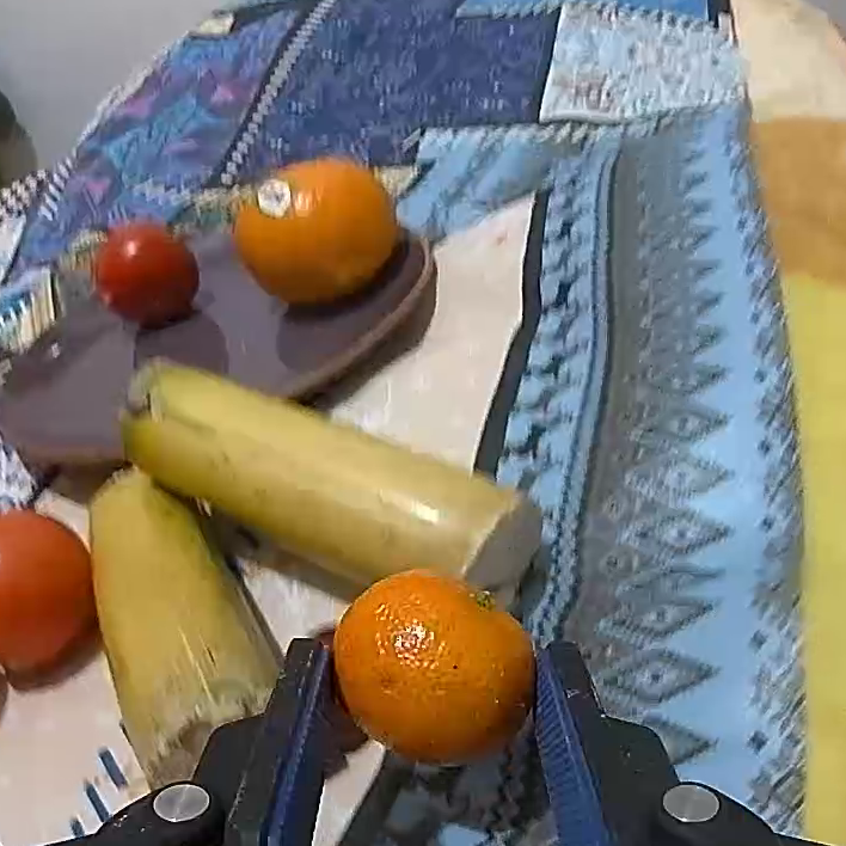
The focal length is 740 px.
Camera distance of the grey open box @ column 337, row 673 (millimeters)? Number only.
not in frame
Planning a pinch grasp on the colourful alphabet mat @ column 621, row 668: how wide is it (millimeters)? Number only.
not in view
